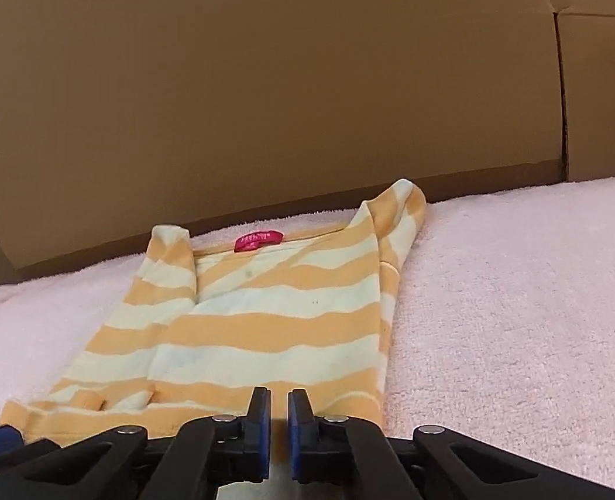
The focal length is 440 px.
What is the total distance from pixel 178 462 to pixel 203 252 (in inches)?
12.19

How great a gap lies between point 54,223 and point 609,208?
56.0cm

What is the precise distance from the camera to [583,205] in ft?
0.956

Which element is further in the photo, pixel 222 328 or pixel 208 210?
pixel 208 210

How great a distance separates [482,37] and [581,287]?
0.754ft

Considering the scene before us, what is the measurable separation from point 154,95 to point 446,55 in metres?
0.264

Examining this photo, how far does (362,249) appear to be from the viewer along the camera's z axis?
0.932 ft

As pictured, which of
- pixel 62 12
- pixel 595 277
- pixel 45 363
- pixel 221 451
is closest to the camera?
pixel 221 451

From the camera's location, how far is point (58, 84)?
0.375 metres

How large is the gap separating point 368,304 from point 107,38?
13.54 inches

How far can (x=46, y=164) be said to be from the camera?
42.1 cm

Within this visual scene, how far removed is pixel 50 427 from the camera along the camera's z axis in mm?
170

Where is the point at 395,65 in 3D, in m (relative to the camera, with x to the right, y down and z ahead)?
(0.075, -0.157, 0.344)

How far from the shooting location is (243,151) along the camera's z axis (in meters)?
0.398

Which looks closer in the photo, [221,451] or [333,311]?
[221,451]

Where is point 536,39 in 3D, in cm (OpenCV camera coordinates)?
(20.0, -18.8, 31.2)

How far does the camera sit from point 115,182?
42.6cm

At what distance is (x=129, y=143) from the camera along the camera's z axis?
403mm

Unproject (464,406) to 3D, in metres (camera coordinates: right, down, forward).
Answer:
(0.066, 0.063, 0.164)

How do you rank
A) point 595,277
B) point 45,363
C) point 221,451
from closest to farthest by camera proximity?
point 221,451
point 595,277
point 45,363

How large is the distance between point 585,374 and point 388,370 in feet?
0.304

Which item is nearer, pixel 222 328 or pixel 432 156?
pixel 222 328

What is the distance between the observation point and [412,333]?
218mm
